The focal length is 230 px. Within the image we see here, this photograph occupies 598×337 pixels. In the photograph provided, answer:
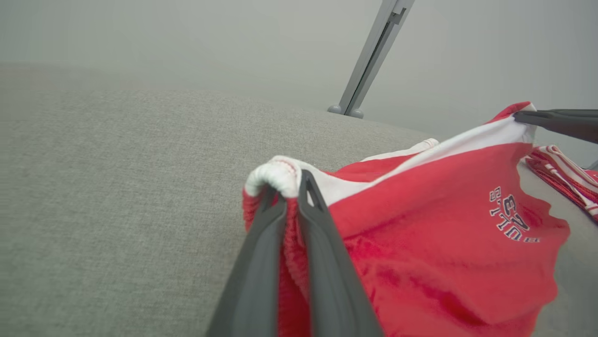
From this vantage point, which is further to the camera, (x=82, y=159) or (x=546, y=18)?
(x=546, y=18)

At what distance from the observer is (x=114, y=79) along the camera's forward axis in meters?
0.288

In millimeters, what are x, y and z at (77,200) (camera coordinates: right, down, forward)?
(-155, 28, 154)

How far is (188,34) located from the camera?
526 mm

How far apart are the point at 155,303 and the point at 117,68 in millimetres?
664

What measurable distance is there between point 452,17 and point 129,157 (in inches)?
27.12

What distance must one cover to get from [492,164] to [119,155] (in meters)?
0.341

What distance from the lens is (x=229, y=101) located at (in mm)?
314

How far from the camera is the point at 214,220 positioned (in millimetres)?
169

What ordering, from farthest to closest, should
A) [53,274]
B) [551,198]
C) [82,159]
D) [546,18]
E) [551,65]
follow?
[551,65], [546,18], [551,198], [82,159], [53,274]

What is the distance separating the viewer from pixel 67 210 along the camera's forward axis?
147 millimetres

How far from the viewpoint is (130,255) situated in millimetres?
137

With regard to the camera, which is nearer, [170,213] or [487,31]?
[170,213]

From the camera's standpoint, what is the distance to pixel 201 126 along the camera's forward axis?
25.1 centimetres

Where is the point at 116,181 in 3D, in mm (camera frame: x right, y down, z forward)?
(-141, 16, 173)

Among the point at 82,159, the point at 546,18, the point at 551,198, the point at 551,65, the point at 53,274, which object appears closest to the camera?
the point at 53,274

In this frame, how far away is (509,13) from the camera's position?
1.678 ft

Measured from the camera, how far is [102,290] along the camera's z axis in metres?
0.121

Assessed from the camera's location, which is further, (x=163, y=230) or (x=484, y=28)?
(x=484, y=28)

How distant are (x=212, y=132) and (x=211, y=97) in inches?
3.43

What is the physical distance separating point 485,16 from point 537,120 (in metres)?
0.474

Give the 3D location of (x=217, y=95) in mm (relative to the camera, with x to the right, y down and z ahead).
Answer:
(-113, -91, 320)

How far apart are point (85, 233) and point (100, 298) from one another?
0.149ft
